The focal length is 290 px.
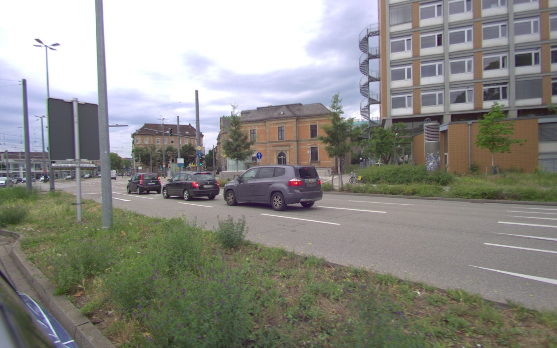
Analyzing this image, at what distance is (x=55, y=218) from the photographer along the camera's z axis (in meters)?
9.10

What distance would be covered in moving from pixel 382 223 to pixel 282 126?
158 feet

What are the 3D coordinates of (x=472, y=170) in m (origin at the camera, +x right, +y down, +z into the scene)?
(17.18, -0.18, 25.11)

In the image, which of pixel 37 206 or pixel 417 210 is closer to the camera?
pixel 417 210

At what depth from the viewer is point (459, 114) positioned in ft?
117

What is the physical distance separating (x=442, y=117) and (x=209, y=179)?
110 ft

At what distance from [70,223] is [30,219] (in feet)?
5.79

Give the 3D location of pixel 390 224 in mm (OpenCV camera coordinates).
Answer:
(3078, 1314, 7664)

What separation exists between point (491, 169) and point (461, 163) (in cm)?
226

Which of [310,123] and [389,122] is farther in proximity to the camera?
[310,123]

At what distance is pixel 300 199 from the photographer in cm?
965

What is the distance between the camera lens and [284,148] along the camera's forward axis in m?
54.8

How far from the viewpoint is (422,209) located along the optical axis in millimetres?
10777

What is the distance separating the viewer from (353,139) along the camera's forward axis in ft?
60.6

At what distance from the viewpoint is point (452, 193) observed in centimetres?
1431

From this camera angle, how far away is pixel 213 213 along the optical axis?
401 inches

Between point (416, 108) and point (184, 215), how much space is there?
36261mm

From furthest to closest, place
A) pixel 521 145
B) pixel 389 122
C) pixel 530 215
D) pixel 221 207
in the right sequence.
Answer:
pixel 389 122 > pixel 521 145 > pixel 221 207 > pixel 530 215

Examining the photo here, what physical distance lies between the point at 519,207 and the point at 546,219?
3.52 metres

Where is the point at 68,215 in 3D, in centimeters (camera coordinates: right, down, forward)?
(-658, 132, 924)

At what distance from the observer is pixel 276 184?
1015 centimetres

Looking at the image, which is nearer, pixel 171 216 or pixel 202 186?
pixel 171 216

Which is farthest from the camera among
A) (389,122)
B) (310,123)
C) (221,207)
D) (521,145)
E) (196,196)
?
(310,123)
